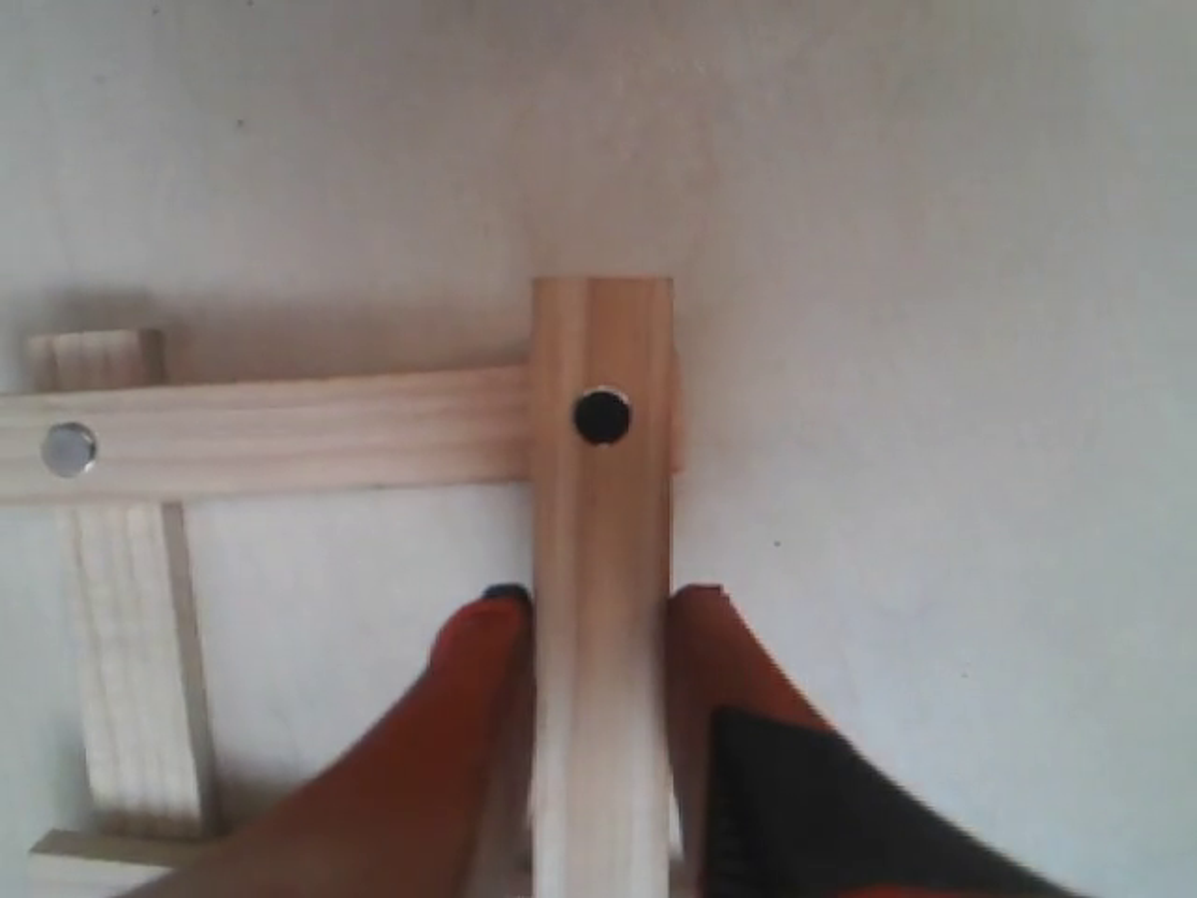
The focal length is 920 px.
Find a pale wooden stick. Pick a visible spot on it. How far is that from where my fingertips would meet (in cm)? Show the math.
Where the fingertips would meet: pixel (608, 653), depth: about 12.0 cm
Pale wooden stick: pixel (601, 332), depth: about 10.3 cm
Forward = object depth - fingertip depth = 10.3 - 12.0 = -1.7 cm
Right of the fingertips: about -0.1 cm
Down from the fingertips: about -4.0 cm
Total distance = sqrt(forward^2 + right^2 + down^2) = sqrt((-1.7)^2 + (-0.1)^2 + (-4.0)^2) = 4.3 cm
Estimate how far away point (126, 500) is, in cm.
12.8
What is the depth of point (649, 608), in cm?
10.4
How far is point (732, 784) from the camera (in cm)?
7.2
